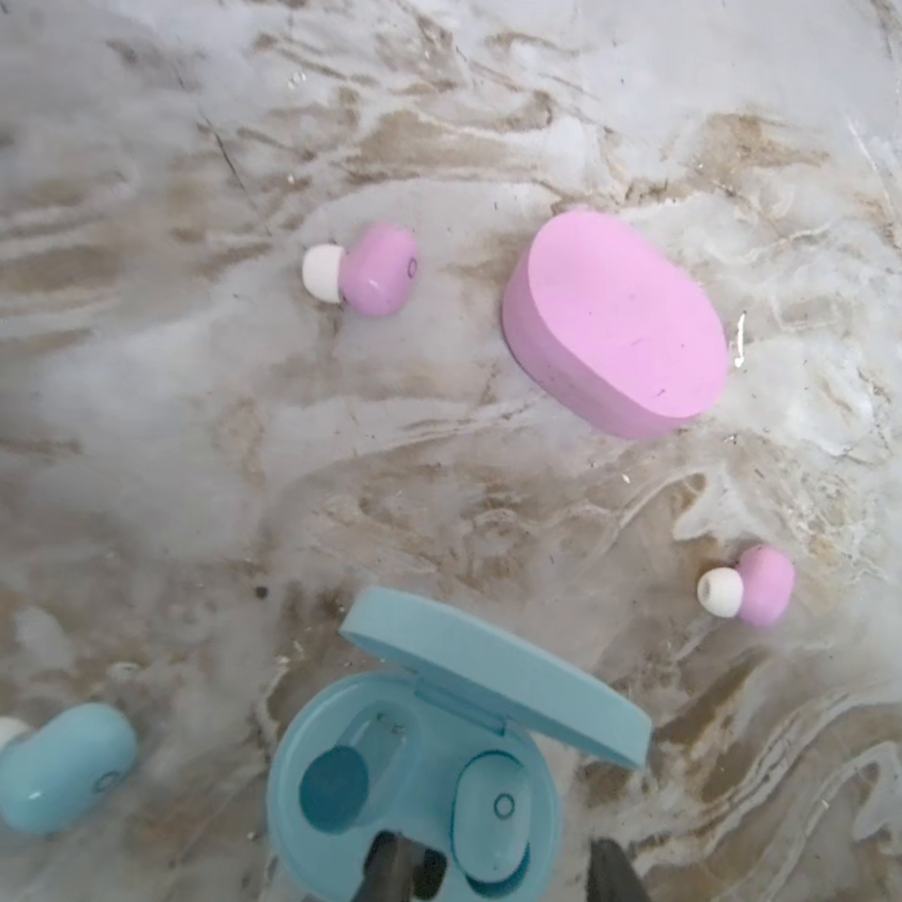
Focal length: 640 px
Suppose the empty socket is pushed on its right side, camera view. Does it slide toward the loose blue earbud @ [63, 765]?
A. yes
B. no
A.
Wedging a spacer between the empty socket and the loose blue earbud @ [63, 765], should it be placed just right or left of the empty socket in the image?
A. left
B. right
A.
